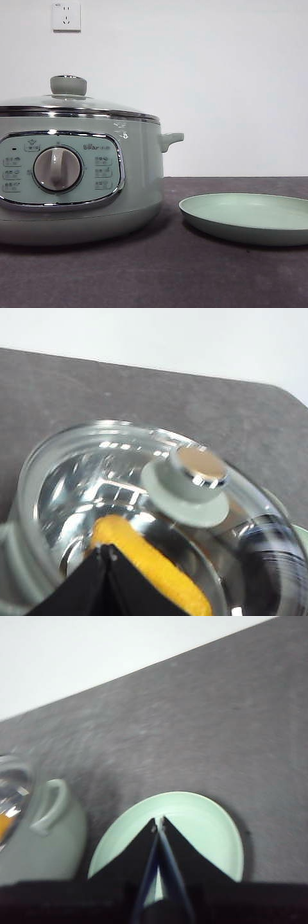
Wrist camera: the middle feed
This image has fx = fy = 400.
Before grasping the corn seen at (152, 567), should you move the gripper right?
Yes.
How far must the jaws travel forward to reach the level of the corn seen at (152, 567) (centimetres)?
17.9 cm.
